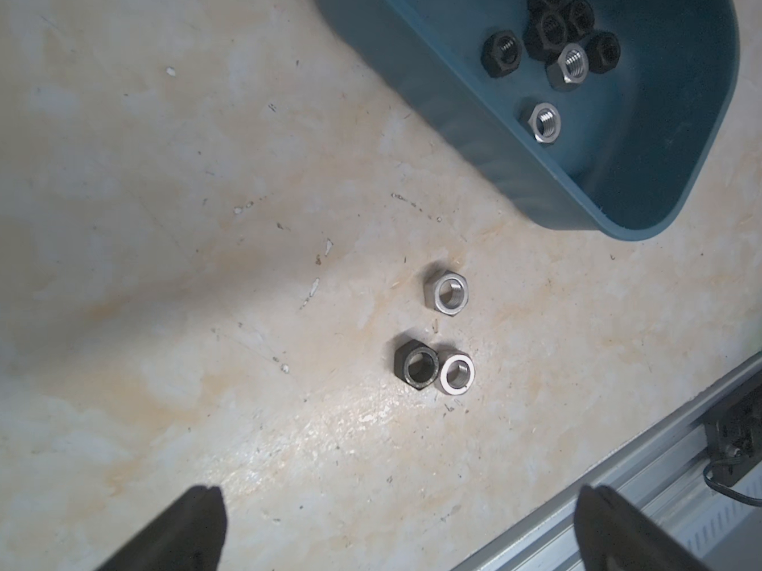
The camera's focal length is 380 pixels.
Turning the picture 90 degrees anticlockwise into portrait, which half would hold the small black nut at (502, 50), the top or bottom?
top
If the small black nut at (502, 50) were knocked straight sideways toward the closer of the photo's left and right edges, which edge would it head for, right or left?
right
